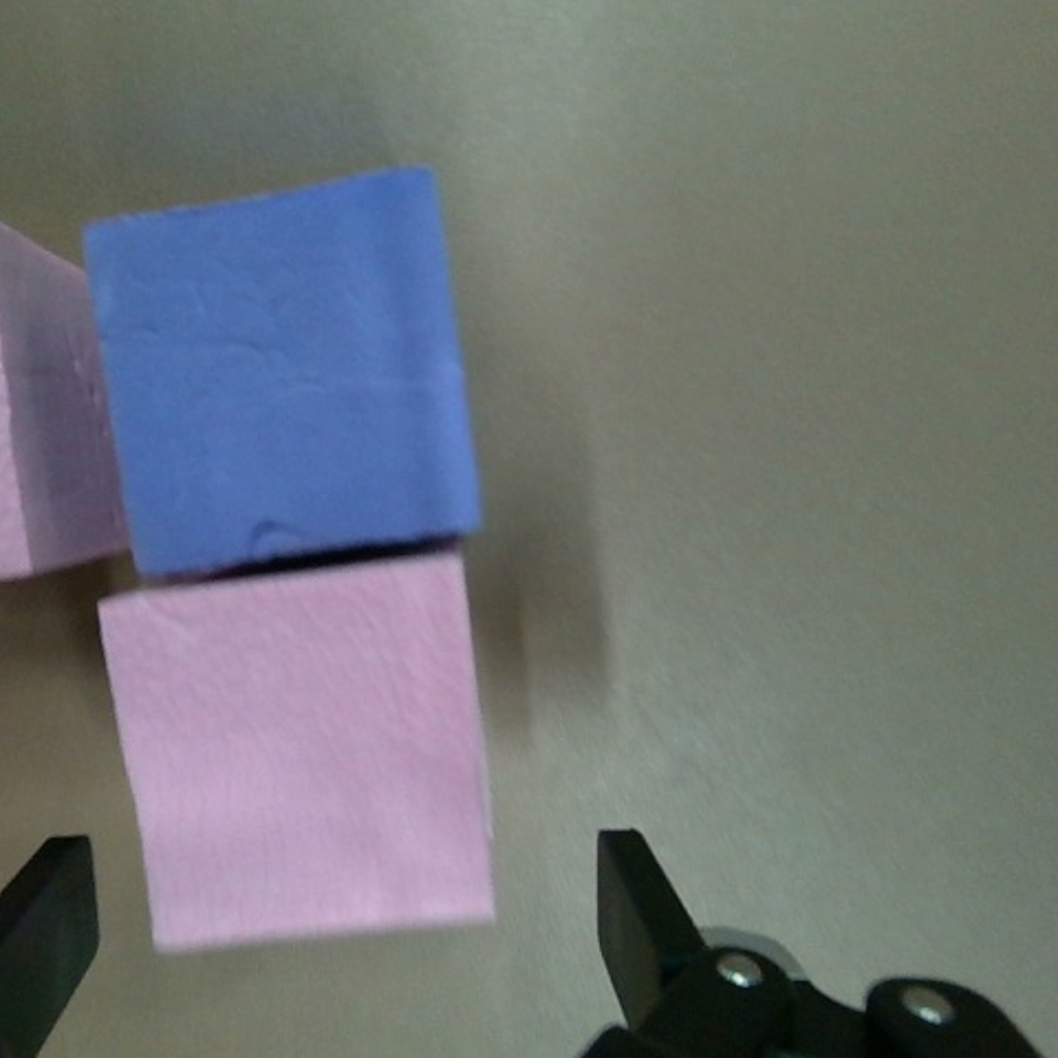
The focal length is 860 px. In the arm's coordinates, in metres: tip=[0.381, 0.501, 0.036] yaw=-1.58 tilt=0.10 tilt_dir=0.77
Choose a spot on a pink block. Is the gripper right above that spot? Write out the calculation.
Pink block: pixel (300, 739)
Spot straight below the gripper: (348, 842)
Offset right in the picture ≈ -0.005 m
Offset up in the picture ≈ 0.027 m
Picture right, in the arm's axes = (cos(yaw), sin(yaw)) = (cos(-1.58), sin(-1.58)) = (-0.009, -1.000)
Picture up, in the arm's axes = (-sin(yaw), cos(yaw)) = (1.000, -0.009)
Move = offset right × picture right + offset up × picture up = -0.005 × (-0.009, -1.000) + 0.027 × (1.000, -0.009) = (0.027, 0.005) m
Target = tip + move = (0.381, 0.501) + (0.027, 0.005) = (0.408, 0.506) m
Length of the move = √(0.027² + 0.005²) = 0.027 m
Lined up (within 0.02 m)? 0.027 ≥ 0.02, so no
